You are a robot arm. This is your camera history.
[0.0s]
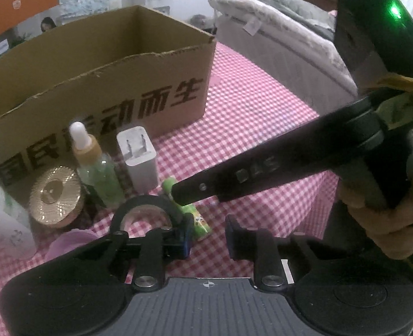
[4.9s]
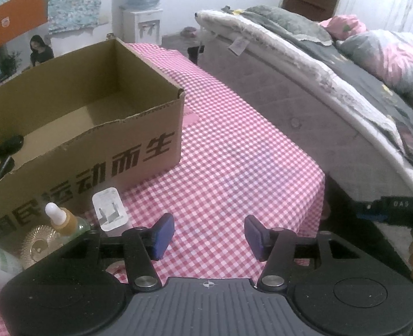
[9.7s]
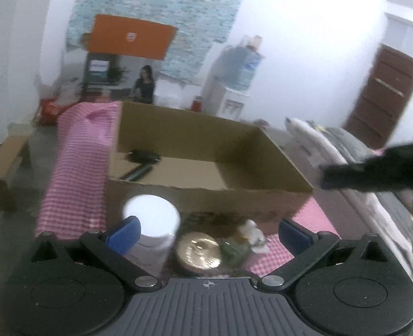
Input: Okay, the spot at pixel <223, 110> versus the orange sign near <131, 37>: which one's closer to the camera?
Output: the orange sign near <131, 37>
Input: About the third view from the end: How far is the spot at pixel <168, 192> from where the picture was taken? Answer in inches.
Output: 8 inches
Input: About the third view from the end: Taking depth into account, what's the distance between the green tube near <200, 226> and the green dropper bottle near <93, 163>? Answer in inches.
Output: 4 inches
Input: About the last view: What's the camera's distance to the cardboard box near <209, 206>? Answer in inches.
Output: 10 inches
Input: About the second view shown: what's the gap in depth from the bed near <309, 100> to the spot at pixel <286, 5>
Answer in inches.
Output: 63 inches
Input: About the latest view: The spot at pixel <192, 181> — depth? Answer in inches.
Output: 16 inches
